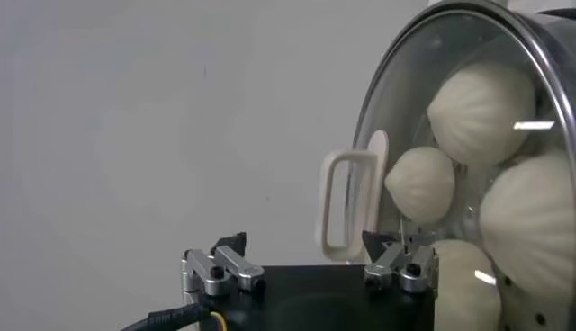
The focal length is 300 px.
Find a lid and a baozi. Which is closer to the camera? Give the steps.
Lid: at (396, 99), depth: about 30.0 cm
Baozi: at (481, 108), depth: about 20.2 cm
Compare the depths: 20.2 < 30.0
Answer: baozi
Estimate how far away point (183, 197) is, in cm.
57.1
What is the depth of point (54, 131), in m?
0.545
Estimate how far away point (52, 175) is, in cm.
55.4
